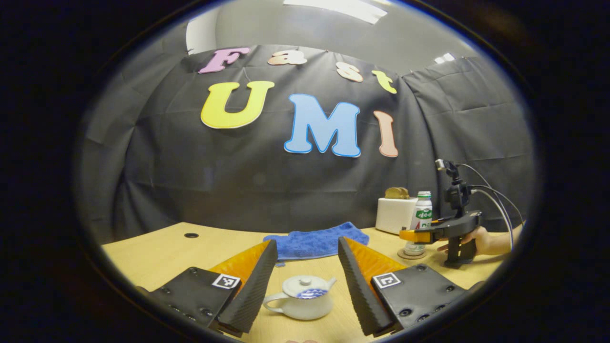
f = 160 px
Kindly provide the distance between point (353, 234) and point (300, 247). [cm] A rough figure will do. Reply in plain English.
From point (353, 234) to point (300, 247) it is 21 centimetres.

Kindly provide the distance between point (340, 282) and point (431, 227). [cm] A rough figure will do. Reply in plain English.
From point (340, 282) to point (431, 227) it is 24 centimetres.

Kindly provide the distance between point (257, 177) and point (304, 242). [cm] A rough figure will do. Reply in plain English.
From point (257, 177) to point (304, 242) it is 34 centimetres.

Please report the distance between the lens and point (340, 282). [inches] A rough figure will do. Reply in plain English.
The estimated depth of point (340, 282) from the camera is 10 inches.

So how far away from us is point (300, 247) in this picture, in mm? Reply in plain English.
Measured from the camera, point (300, 247) is 396 millimetres away.

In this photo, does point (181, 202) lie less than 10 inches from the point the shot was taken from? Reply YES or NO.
NO.

